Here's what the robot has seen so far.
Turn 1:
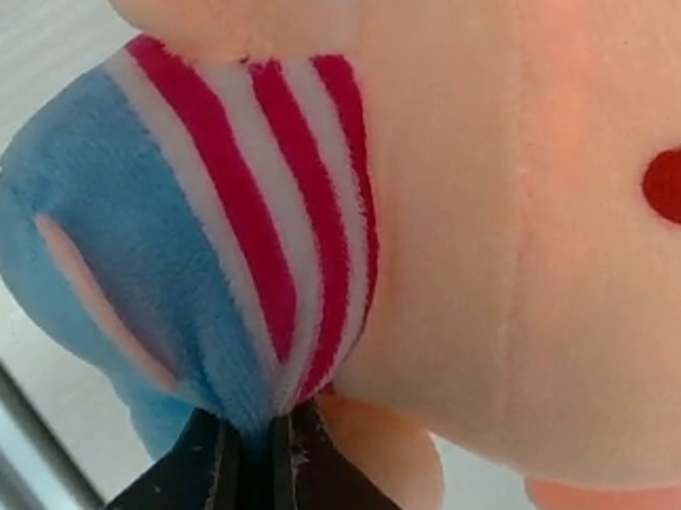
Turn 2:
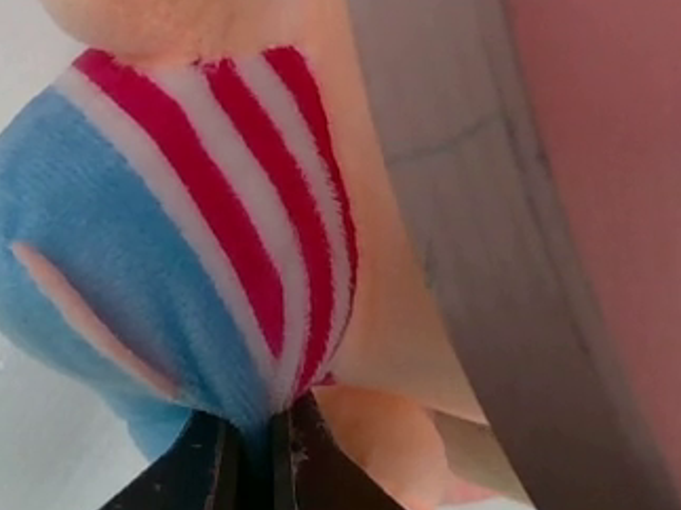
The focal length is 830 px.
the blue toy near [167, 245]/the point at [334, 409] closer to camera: The blue toy near [167, 245]
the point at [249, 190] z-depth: 117 millimetres
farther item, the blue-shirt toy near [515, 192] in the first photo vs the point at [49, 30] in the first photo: The point at [49, 30] in the first photo
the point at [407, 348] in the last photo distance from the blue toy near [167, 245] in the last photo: 40 millimetres
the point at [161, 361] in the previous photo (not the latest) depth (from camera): 111 millimetres
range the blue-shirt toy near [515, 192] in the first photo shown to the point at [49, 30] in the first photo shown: 163 millimetres
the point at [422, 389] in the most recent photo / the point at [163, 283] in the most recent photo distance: 45 millimetres
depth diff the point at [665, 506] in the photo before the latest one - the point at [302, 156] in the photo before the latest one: 34 millimetres
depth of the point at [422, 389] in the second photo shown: 130 millimetres
